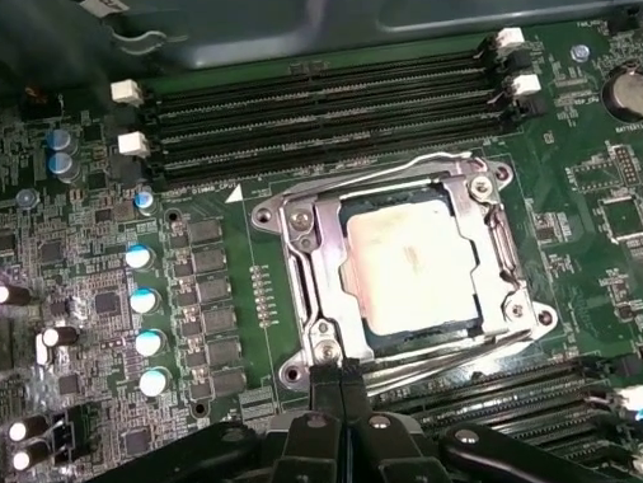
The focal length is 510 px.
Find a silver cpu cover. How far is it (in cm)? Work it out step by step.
Location: (400, 253)
Edges: (293, 298), (515, 248)
Apparent size = √((515 − 293)² + (298 − 248)²) = 228 px
Actual size ≈ 8.3 cm
Distance from the camera = focal length × actual size ÷ apparent size = 510 × 8.3 ÷ 228 = 18.6 cm
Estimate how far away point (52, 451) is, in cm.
15.1
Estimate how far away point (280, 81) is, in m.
0.197
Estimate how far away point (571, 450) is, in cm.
16.7
